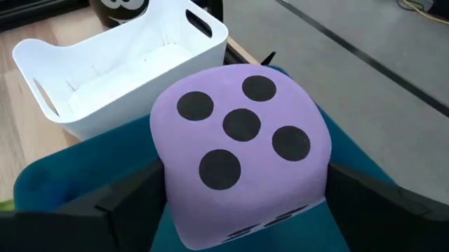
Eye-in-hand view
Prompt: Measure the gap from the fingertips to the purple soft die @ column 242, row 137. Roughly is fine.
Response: 2 centimetres.

